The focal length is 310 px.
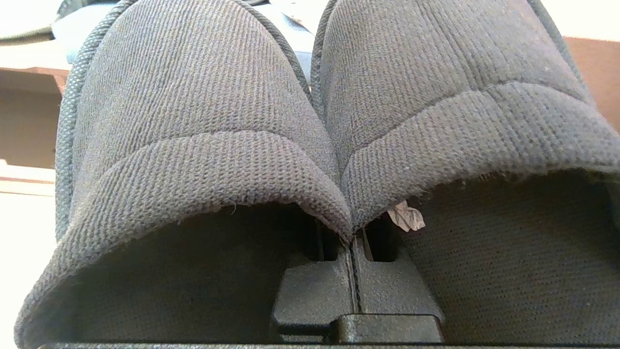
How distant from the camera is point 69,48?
0.712 meters
